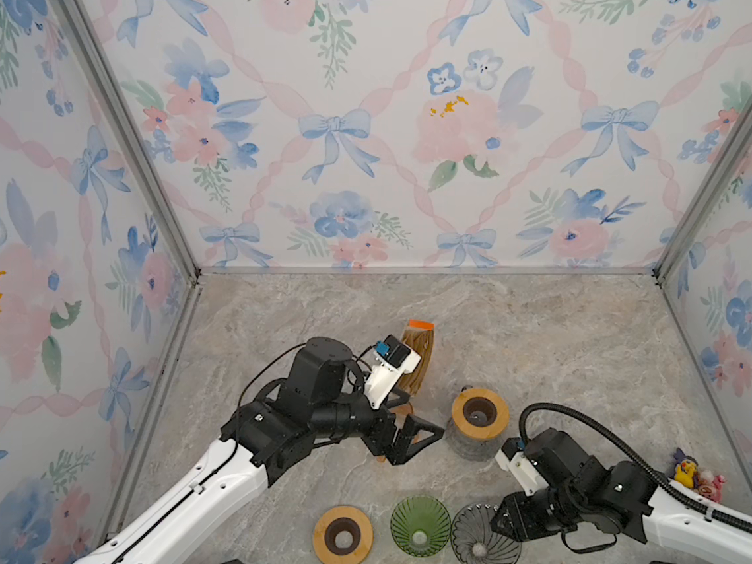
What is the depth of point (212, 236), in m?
1.198
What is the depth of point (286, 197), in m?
1.125
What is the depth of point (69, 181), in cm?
82.6
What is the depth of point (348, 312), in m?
1.162
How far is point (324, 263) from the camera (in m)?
1.267
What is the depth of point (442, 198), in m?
1.131
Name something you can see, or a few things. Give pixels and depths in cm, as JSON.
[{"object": "grey glass carafe", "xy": [470, 448], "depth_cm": 89.7}, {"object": "orange coffee filter pack", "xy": [418, 336], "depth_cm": 101.0}, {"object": "wooden ring dripper holder", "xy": [492, 430], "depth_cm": 85.4}, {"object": "green glass dripper", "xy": [420, 526], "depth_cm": 83.2}, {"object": "orange glass carafe", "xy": [402, 415], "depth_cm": 64.1}]
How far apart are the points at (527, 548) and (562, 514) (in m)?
0.188
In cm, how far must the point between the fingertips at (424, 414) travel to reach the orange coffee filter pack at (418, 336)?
30.8
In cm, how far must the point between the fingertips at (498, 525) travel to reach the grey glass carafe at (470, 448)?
14.4
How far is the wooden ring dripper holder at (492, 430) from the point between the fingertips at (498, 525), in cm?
15.2
